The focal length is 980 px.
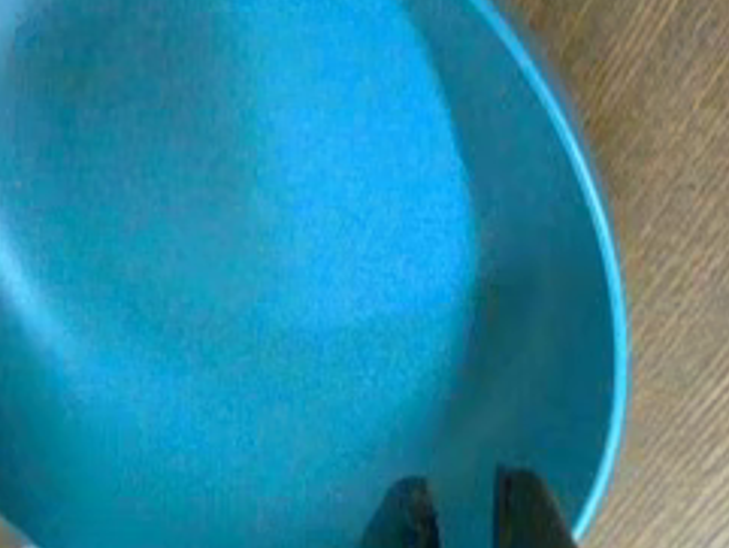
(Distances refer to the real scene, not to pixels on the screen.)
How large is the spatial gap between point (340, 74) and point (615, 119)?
61 mm

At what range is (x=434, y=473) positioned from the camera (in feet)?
0.798

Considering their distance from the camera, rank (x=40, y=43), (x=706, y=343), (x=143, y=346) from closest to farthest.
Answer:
(x=706, y=343), (x=40, y=43), (x=143, y=346)

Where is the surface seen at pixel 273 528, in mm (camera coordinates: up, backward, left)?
(-65, -266, 23)

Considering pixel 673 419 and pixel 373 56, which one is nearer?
pixel 373 56

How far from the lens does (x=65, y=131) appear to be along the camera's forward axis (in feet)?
0.841

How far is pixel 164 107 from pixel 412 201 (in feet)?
0.219

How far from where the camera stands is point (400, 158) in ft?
0.723

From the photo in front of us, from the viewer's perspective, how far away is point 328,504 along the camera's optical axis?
26.2cm

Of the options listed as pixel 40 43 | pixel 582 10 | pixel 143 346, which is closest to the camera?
pixel 582 10

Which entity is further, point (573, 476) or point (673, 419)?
point (673, 419)

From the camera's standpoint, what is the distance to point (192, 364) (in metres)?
0.276

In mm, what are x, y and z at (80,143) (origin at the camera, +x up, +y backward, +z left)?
(34, -257, 73)

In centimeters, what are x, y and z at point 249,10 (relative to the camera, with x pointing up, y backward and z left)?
(5.9, -21.7, 2.5)

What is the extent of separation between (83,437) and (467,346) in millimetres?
116

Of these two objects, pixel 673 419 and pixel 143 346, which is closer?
pixel 673 419

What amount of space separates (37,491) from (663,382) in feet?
0.554

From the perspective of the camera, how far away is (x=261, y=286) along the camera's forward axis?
257mm

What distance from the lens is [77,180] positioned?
263 mm

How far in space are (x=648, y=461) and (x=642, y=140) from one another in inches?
3.27

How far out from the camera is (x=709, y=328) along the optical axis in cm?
21.5

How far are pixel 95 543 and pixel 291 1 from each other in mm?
156

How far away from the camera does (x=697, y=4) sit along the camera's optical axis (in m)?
0.182
